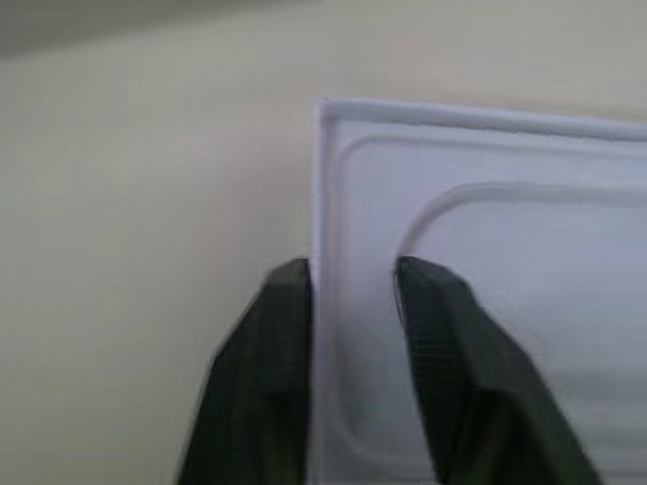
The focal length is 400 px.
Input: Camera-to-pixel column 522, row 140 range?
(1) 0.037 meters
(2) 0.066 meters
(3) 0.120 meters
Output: (3) 0.120 meters
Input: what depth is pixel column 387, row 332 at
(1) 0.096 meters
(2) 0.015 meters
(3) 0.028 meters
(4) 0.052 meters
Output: (1) 0.096 meters
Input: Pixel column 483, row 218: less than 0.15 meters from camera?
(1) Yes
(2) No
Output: (1) Yes
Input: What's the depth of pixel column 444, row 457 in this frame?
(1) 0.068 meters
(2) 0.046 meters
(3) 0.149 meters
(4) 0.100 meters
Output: (1) 0.068 meters
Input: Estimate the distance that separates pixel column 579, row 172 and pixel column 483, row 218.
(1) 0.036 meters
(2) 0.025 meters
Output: (1) 0.036 meters
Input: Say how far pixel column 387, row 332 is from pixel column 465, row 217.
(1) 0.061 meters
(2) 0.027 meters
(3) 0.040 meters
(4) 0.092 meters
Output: (3) 0.040 meters
